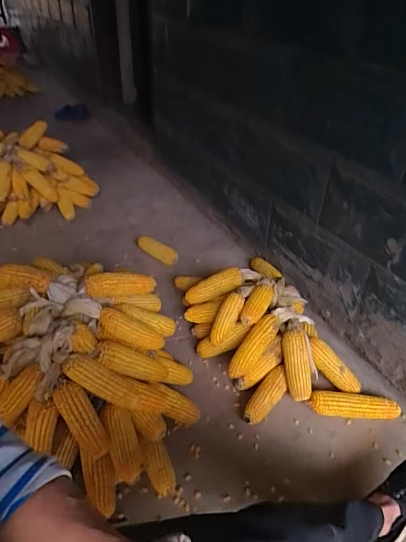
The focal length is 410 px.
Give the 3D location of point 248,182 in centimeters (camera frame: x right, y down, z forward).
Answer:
(15.4, -29.8, 138.9)

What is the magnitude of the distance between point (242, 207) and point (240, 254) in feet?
0.57

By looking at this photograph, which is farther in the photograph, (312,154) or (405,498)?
(312,154)

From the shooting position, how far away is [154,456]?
0.85m

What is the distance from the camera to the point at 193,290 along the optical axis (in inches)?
47.30

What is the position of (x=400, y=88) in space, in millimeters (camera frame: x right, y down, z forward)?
(394, -364, 825)

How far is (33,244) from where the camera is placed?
1.62m

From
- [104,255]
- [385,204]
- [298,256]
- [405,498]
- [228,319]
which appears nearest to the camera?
[405,498]

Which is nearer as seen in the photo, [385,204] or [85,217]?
[385,204]

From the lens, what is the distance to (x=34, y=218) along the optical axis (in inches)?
64.70

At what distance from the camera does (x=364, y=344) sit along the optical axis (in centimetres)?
110.4

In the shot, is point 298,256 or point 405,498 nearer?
point 405,498

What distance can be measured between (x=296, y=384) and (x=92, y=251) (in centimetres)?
91.6

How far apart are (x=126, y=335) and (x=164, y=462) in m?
0.27

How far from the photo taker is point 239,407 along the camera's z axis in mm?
1033

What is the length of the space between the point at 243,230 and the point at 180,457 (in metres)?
0.84

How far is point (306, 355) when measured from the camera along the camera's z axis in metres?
1.01

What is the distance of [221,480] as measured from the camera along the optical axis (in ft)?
2.93

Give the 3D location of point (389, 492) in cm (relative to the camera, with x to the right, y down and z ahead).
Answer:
(33.7, 40.2, 75.0)

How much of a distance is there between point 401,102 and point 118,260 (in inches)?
40.76

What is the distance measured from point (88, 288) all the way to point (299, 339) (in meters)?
0.52

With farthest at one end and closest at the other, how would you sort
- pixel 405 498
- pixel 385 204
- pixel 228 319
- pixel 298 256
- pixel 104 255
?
pixel 104 255, pixel 298 256, pixel 228 319, pixel 385 204, pixel 405 498

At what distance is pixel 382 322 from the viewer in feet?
3.33
